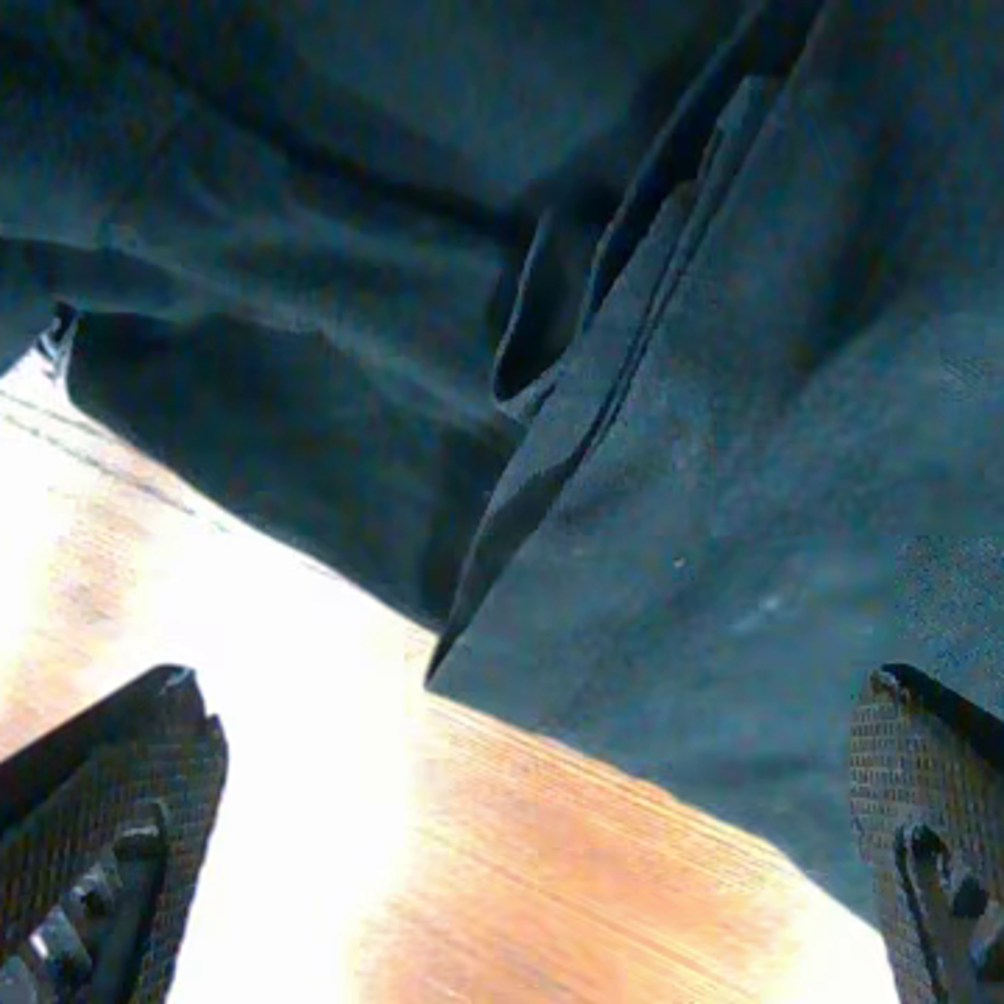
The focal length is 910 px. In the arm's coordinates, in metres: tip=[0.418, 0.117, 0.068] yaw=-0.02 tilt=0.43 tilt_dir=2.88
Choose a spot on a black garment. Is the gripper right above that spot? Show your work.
Black garment: pixel (969, 416)
Going straight down, the gripper lands at: (668, 629)
Gap right in the picture ≈ 0.037 m
Gap up in the picture ≈ 0.036 m
Picture right, in the arm's axes = (cos(yaw), sin(yaw)) = (cos(-0.02), sin(-0.02)) = (1.000, -0.020)
Picture up, in the arm's axes = (-sin(yaw), cos(yaw)) = (0.020, 1.000)
Move = gap right × picture right + gap up × picture up = 0.037 × (1.000, -0.020) + 0.036 × (0.020, 1.000) = (0.038, 0.035) m
Goal = tip + move = (0.418, 0.117) + (0.038, 0.035) = (0.456, 0.152) m
Distance to move = √(0.038² + 0.035²) = 0.052 m
Lined up (within 0.02 m)? 0.052 ≥ 0.02, so no
